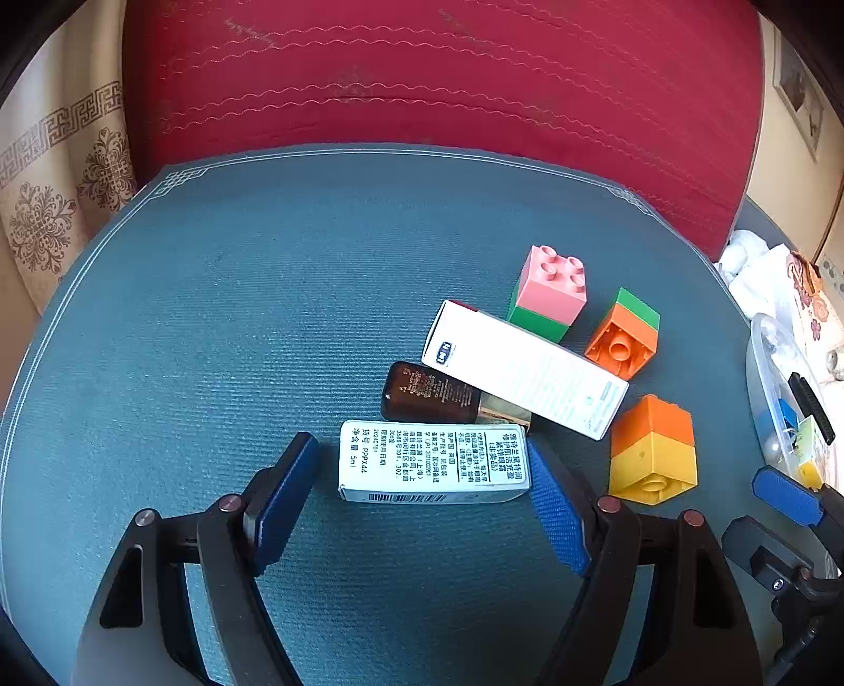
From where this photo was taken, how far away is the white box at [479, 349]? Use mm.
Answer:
Maybe 110 millimeters.
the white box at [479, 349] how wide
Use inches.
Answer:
The white box at [479, 349]: about 1.0 inches.
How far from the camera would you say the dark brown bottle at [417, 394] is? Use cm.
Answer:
The camera is 12.0 centimeters from the dark brown bottle at [417, 394].
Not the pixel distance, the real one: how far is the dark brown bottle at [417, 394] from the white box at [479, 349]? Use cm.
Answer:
I get 2.9 centimeters.
